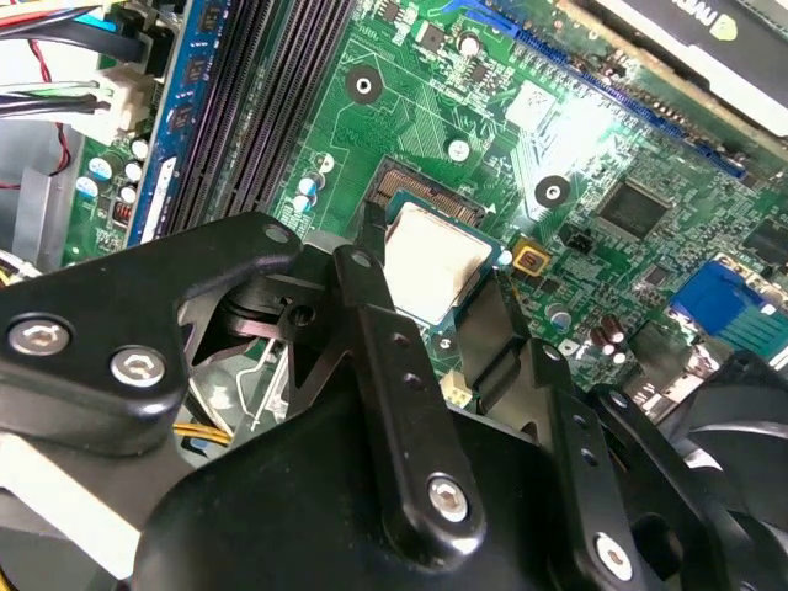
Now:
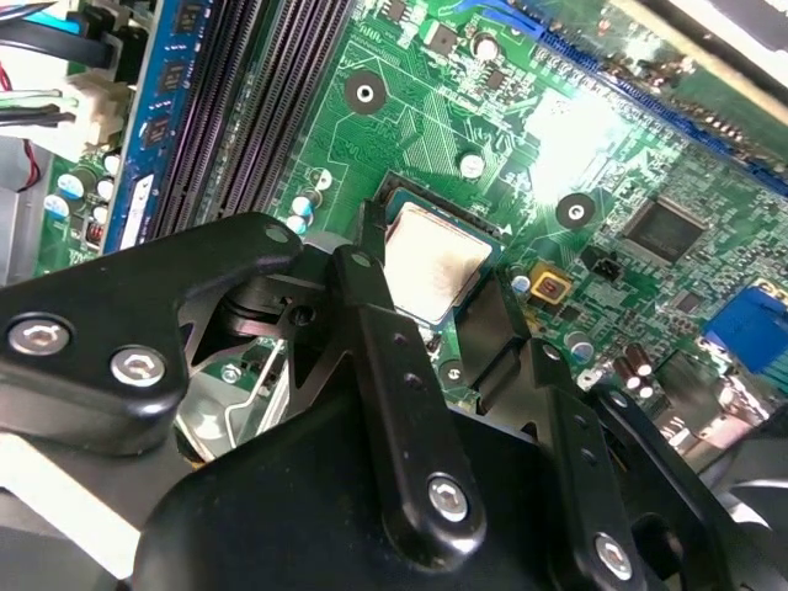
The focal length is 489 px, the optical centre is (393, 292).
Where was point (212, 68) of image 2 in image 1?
[228, 63]
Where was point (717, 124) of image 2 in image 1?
[663, 109]
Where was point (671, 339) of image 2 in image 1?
[642, 310]
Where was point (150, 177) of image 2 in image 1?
[173, 160]
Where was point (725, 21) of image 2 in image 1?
[645, 20]
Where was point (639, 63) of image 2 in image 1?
[594, 57]
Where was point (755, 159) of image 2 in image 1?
[703, 141]
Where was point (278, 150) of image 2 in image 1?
[287, 136]
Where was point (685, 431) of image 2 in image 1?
[656, 396]
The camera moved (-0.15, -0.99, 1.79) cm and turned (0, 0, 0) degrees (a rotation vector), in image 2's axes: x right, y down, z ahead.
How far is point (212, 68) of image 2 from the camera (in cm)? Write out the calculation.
Match in image 1: (228, 63)
Lens distortion: small
With the camera's turn undone = (228, 63) rotated by (0, 0, 0) degrees = (228, 63)
Disparity in x = 228 - 212 = 16 px
Pixels from centre = 228 - 393 = -165 px
Depth = (focal length * move right - pixels from centre * move ahead) / disparity = (489 * (-0.15) - (-165) * 1.79) / 16 = (-73.35 - (-295.35)) / 16 = 222 / 16 = 13.9 cm
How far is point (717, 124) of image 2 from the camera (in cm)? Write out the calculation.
Match in image 1: (663, 109)
Lens distortion: small
With the camera's turn undone = (663, 109) rotated by (0, 0, 0) degrees = (663, 109)
Disparity in x = 663 - 717 = -54 px
Pixels from centre = 663 - 393 = 270 px
Depth = (focal length * move right - pixels from centre * move ahead) / disparity = (489 * (-0.15) - 270 * 1.79) / (-54) = (-73.35 - 483.3) / (-54) = -556.65 / (-54) = 10.3 cm
